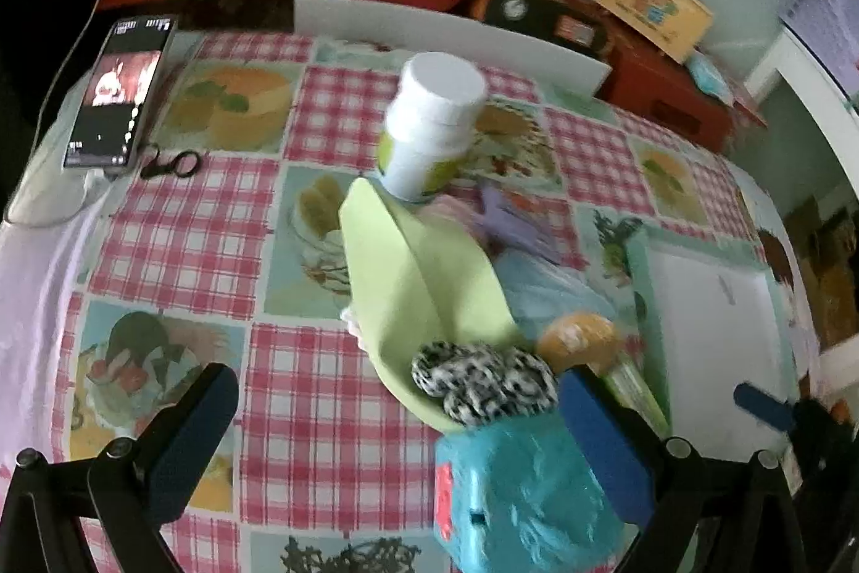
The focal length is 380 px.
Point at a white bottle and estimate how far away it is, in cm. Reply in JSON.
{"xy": [426, 136], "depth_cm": 21.4}
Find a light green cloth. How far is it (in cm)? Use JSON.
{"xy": [423, 284], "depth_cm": 20.0}
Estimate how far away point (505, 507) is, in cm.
11.9
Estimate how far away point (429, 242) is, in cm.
20.3
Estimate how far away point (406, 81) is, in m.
0.196
